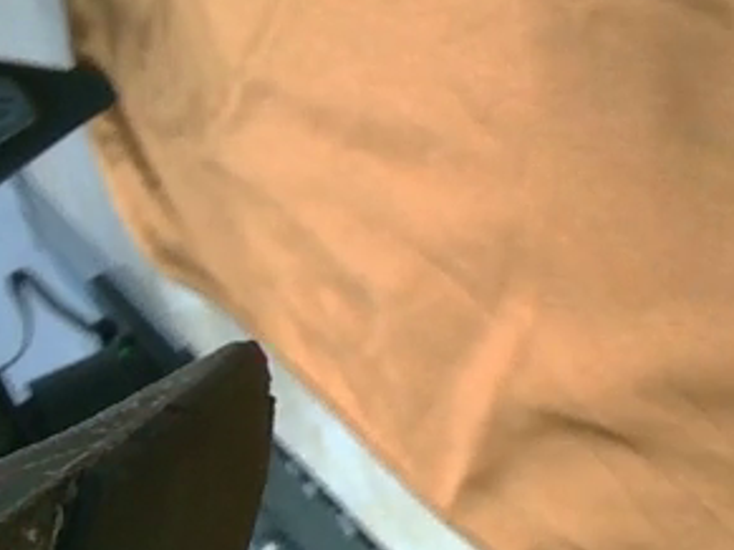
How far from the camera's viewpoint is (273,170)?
340 millimetres

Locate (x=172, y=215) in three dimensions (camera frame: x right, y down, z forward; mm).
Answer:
(-76, -25, 466)

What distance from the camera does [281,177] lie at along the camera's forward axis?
33.7 cm

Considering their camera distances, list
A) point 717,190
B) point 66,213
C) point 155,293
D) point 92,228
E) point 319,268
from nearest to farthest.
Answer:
point 717,190 < point 319,268 < point 155,293 < point 92,228 < point 66,213

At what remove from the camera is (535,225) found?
0.21 m

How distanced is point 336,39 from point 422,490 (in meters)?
0.15

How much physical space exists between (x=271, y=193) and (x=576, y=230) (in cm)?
16.6

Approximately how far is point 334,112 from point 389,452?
124 mm

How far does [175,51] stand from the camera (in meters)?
0.38

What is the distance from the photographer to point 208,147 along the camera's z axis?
39.5cm

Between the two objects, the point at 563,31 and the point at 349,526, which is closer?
the point at 563,31

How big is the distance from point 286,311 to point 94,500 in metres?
0.29

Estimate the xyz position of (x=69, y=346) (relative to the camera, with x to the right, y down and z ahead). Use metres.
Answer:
(-0.205, 0.049, 0.839)

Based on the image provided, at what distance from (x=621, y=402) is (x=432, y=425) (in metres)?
0.10

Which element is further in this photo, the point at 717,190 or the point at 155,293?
the point at 155,293

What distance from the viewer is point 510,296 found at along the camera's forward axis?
233 millimetres

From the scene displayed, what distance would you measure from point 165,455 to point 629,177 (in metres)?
0.09

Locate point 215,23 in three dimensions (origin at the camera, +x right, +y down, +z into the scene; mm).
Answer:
(-43, -74, 332)

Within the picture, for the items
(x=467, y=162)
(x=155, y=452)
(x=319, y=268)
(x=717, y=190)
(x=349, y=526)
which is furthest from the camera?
(x=349, y=526)

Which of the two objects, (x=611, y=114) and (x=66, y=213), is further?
(x=66, y=213)

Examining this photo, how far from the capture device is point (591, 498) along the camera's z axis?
238 millimetres

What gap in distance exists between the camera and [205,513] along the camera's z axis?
12.7 centimetres

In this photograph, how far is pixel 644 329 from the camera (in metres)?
0.19
